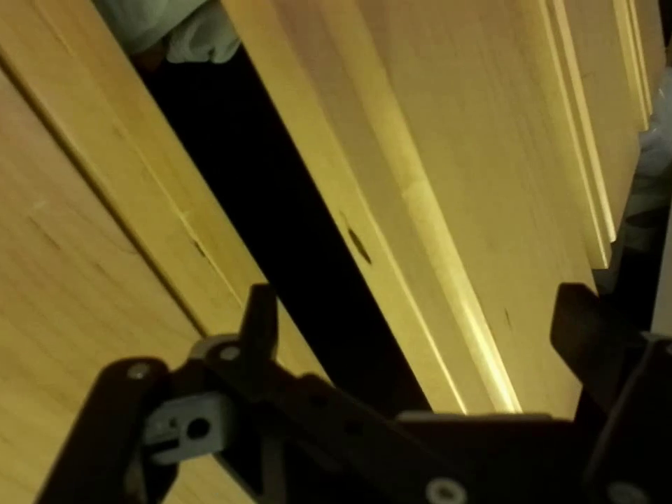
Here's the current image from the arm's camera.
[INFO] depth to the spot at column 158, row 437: 4.2 inches
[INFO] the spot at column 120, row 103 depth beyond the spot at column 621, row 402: 3.7 inches
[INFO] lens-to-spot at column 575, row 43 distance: 15.7 inches
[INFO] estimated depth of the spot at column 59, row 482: 3.1 inches
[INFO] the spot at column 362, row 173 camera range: 7.2 inches
